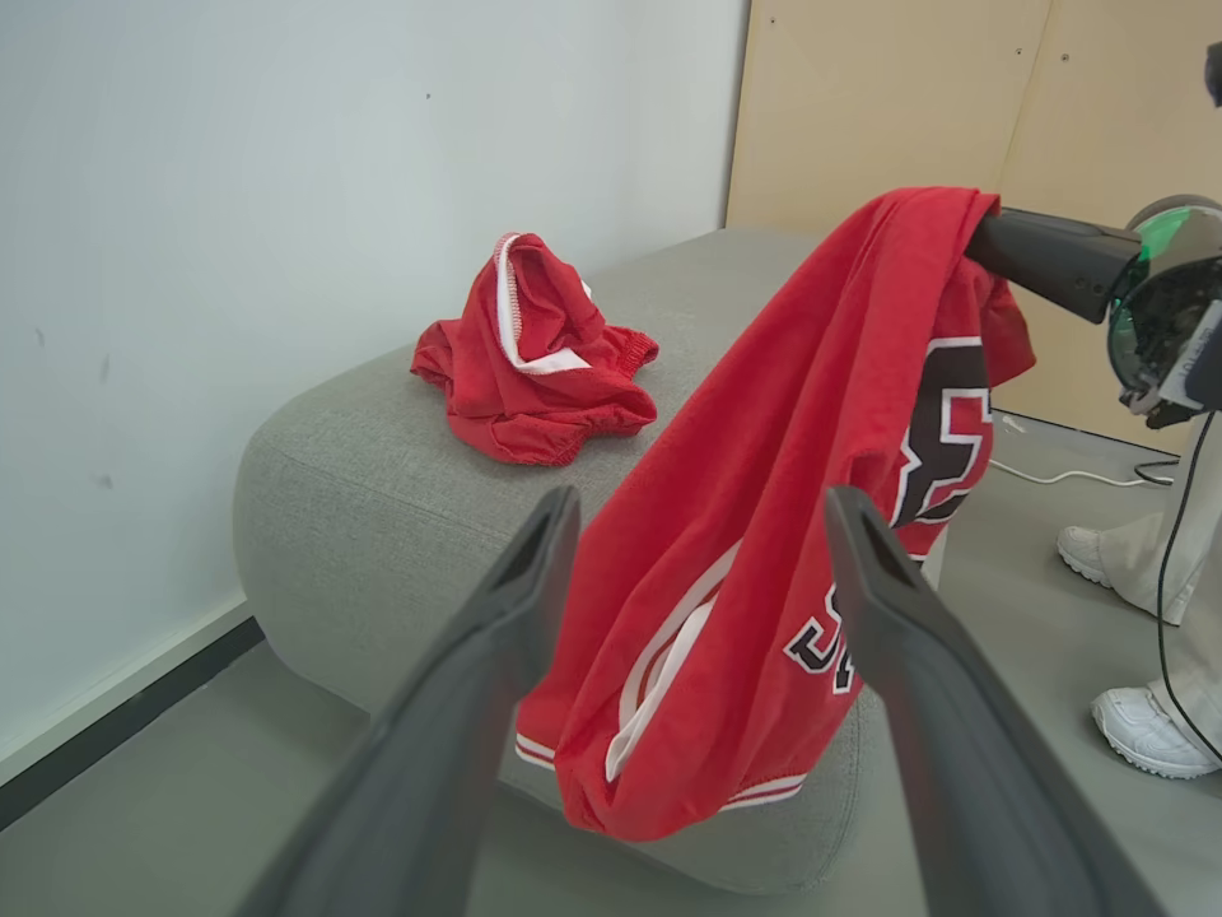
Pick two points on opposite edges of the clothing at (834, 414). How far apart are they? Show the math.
True span ≈ 29.8 cm
Edges: (596, 830), (963, 190)
Span in pixels = √((963 − 596)² + (830 − 190)²) = 738 px
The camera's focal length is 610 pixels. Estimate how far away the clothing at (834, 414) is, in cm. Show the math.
Depth = focal length × true span ÷ span in pixels = 610 × 29.8 ÷ 738 = 24.6 cm
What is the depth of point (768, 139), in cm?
142.1
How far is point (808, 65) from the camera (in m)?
1.321
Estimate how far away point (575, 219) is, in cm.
95.7
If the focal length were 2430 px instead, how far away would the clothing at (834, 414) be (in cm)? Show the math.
Depth = focal length × true span ÷ span in pixels = 2430 × 29.8 ÷ 738 = 98.1 cm
